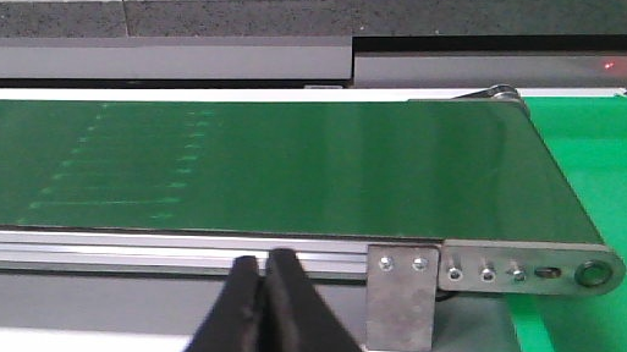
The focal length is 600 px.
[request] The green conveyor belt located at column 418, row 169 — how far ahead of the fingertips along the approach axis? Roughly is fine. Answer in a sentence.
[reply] Along the gripper's pointing direction, the green conveyor belt located at column 418, row 169 lies ahead of the fingertips by 22 centimetres.
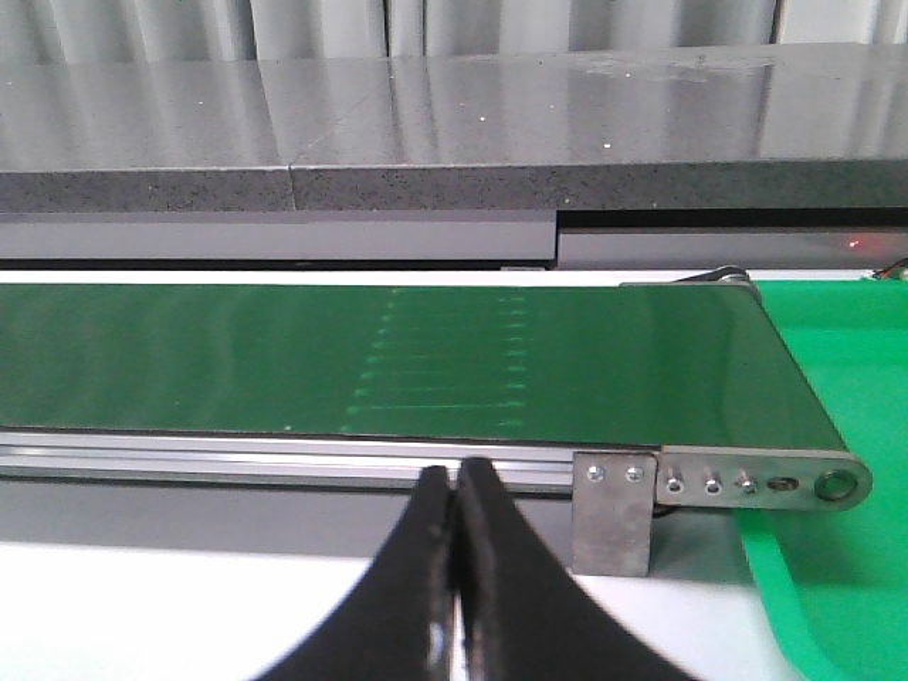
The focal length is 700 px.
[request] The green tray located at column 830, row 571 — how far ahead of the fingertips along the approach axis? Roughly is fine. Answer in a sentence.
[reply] Along the gripper's pointing direction, the green tray located at column 830, row 571 lies ahead of the fingertips by 16 centimetres.
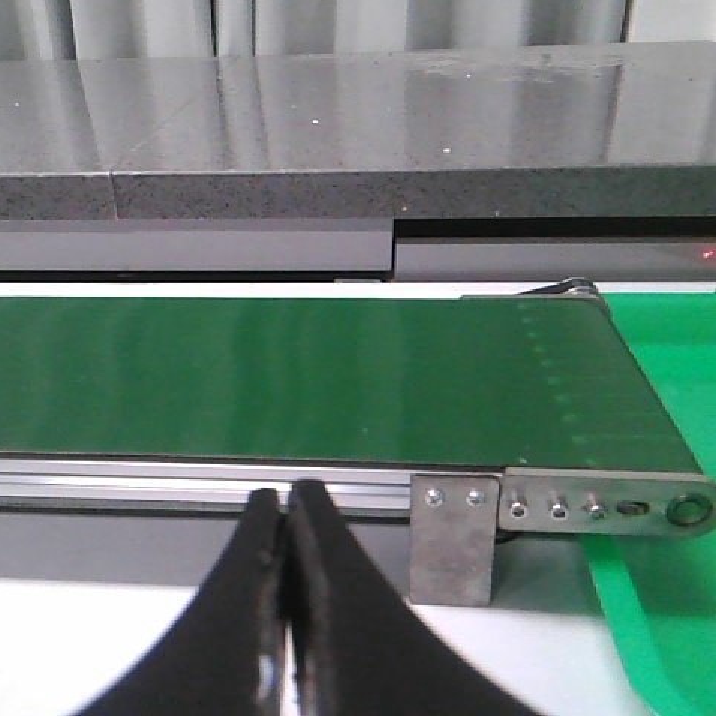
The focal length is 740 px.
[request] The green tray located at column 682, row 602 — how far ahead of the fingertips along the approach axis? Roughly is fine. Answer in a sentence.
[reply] Along the gripper's pointing direction, the green tray located at column 682, row 602 lies ahead of the fingertips by 15 centimetres.
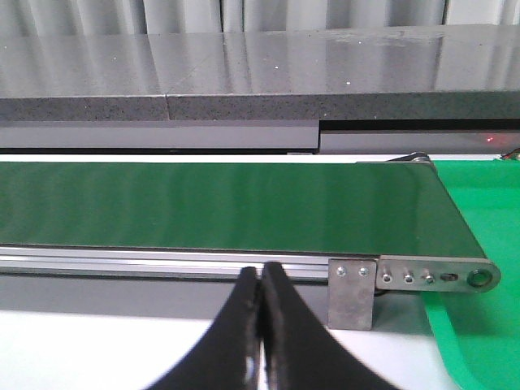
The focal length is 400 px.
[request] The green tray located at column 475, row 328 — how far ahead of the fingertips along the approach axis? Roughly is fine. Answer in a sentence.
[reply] Along the gripper's pointing direction, the green tray located at column 475, row 328 lies ahead of the fingertips by 15 centimetres.
